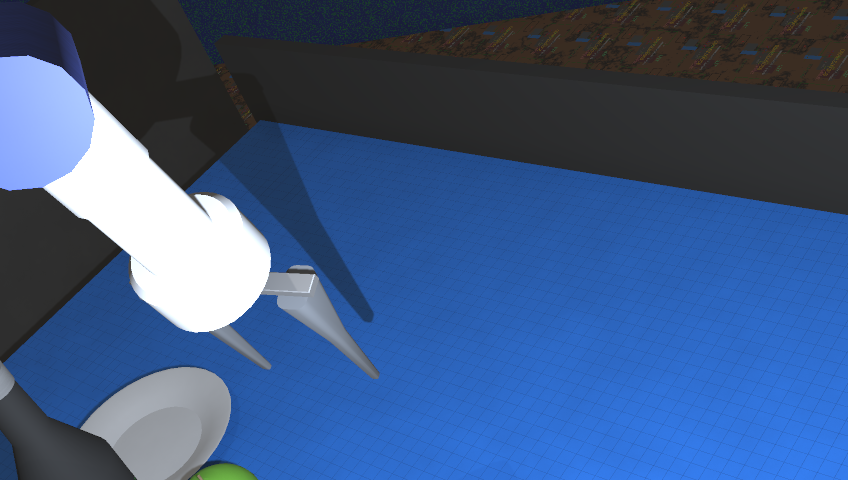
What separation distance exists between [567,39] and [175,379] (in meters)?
2.10

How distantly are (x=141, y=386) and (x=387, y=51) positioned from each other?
46.8 centimetres

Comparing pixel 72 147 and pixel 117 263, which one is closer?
pixel 72 147

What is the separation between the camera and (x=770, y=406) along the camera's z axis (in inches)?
37.70

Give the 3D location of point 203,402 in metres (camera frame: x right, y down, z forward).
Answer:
(-0.222, 0.164, 1.198)

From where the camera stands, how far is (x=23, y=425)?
0.85m

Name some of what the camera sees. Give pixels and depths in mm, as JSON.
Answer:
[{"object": "plate", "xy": [165, 422], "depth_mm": 1204}]

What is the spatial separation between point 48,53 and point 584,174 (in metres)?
0.85

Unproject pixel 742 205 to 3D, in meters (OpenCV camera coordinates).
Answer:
(0.308, -0.033, 1.150)

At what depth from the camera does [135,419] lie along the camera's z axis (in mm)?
1223

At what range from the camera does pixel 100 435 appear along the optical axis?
47.74 inches

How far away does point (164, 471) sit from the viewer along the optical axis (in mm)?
1149

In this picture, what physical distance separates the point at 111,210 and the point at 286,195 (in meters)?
0.91

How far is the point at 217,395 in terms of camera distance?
1.19 meters

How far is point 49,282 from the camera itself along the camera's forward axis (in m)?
1.51

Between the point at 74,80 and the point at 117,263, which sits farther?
the point at 117,263

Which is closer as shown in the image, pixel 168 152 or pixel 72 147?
pixel 72 147

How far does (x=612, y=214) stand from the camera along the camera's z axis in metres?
1.21
